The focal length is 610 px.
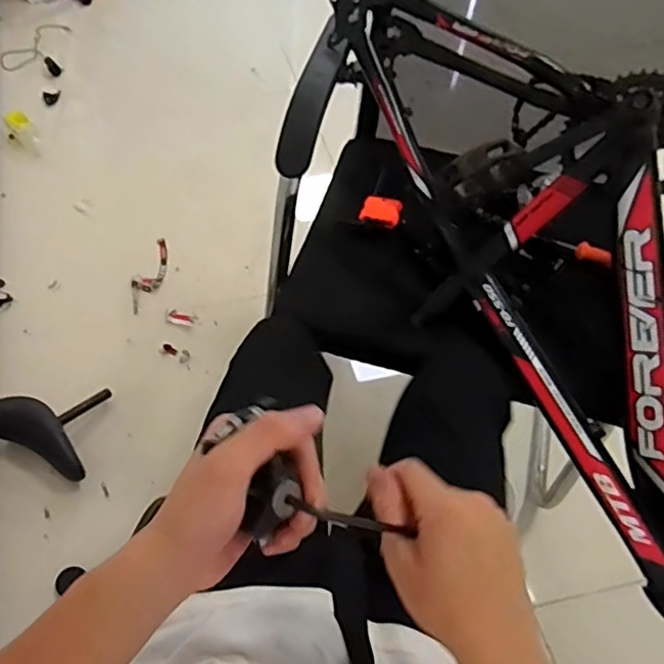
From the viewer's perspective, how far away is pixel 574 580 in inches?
42.43

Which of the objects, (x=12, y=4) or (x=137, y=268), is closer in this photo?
(x=137, y=268)

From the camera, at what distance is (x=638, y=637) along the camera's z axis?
998mm

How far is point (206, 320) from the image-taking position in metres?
1.357

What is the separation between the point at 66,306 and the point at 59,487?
17.45 inches

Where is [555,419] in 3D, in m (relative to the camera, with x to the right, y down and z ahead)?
(0.264, 0.109, 0.763)

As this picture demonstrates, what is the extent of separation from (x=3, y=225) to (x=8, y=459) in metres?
0.650

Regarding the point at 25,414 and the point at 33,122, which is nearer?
the point at 25,414

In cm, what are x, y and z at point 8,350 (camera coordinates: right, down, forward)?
(-70.9, 4.1, 126.3)

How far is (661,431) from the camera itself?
721 mm

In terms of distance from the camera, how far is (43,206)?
59.93 inches

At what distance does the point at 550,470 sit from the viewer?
45.60 inches

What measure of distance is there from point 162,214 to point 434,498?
1.359 m

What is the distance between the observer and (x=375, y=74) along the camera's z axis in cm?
83.4

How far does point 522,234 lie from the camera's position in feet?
2.609

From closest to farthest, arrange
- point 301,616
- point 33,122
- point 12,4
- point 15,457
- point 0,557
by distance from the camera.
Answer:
point 301,616 → point 0,557 → point 15,457 → point 33,122 → point 12,4

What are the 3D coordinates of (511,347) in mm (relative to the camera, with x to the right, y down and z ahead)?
(218, 24, 789)

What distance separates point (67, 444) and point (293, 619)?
0.772 metres

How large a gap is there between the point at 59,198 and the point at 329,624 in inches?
56.14

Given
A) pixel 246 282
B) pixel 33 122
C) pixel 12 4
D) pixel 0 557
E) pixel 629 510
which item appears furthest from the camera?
pixel 12 4

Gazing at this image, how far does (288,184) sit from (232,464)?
537mm

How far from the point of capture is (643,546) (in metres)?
0.719

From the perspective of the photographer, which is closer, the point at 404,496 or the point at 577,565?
the point at 404,496
